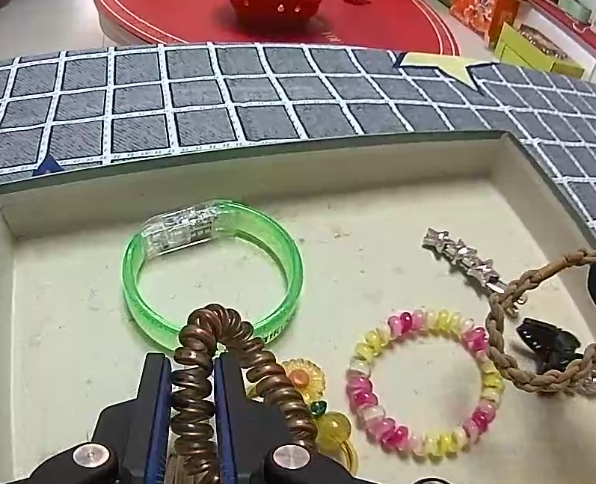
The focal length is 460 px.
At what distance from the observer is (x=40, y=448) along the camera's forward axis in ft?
0.444

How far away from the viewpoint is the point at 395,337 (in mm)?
186

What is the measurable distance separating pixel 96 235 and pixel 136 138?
0.081 metres

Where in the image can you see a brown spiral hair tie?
[226, 328]

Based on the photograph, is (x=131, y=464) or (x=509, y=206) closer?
(x=131, y=464)

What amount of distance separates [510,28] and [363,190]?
76.46 inches

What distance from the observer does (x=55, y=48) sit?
137.7cm

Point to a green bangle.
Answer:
(212, 272)

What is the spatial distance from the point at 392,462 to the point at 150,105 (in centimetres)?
24.9

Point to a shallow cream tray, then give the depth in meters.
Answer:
(264, 161), 0.216 meters

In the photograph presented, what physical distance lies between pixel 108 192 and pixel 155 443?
0.467ft

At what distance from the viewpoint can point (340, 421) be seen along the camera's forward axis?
15.3 centimetres

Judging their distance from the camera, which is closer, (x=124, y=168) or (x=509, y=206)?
(x=124, y=168)

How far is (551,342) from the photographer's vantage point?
18.7 centimetres

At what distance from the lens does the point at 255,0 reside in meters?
0.598

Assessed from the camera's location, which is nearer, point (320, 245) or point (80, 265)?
point (80, 265)

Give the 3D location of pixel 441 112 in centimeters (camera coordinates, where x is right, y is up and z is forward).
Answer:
(11.2, 9.6, 33.0)

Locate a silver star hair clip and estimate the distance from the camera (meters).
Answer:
(466,257), 0.222 meters

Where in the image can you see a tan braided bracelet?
(507, 328)

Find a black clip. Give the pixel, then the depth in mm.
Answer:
(548,339), 188 mm

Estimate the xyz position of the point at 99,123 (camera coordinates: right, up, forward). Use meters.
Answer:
(-0.121, 0.075, 0.262)

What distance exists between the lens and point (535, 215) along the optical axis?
0.831ft

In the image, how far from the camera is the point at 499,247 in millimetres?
244
